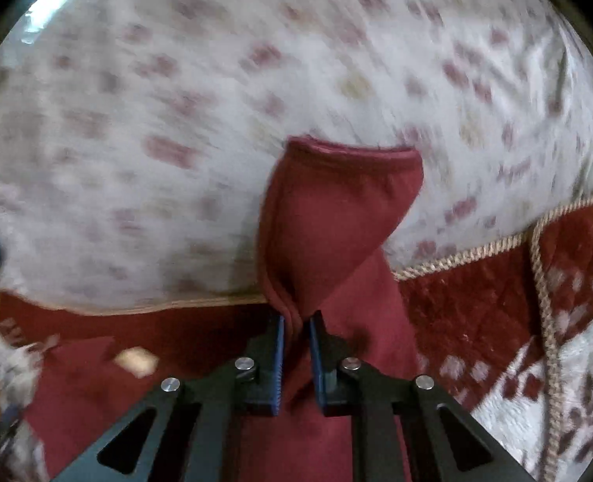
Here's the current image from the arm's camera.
Question: Along the viewing direction, how far away is pixel x=153, y=80, in cm? A rough figure will do.
Answer: Roughly 16cm from the viewpoint.

Question: Find the distance between pixel x=88, y=215 and the camera. Use cm. A rough figure will do.
Answer: Around 21cm.

Question: Depth reading at pixel x=172, y=202, in cm? A rough figure will do.
Answer: Close to 20cm.

Question: Tell me how far into the scene pixel x=374, y=128 sits, measured from the camera. Use cm. A rough figure will do.
Answer: I'd say 16cm.

Question: Estimate the distance between the camera and pixel x=178, y=92. Use cm. A rough figure will do.
Answer: Roughly 17cm from the viewpoint.

